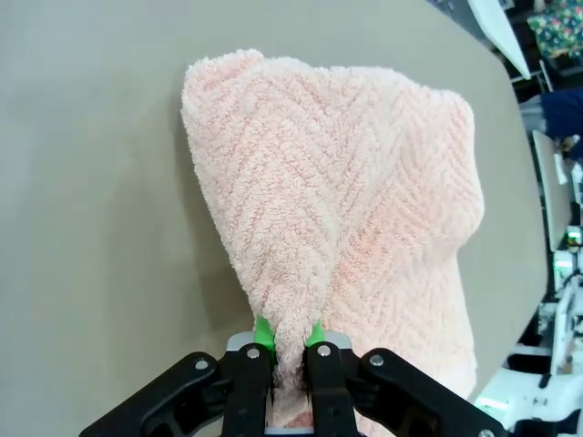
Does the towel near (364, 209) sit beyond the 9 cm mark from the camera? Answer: Yes
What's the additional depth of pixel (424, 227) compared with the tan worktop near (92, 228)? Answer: 3.6 cm
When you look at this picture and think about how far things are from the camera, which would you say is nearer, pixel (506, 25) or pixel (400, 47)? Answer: Pixel (400, 47)
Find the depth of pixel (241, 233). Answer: 12.3 cm
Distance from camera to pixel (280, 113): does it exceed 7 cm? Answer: Yes
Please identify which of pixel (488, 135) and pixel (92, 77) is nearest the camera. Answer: Pixel (92, 77)
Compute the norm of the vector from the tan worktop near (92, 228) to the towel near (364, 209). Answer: 13.6 cm
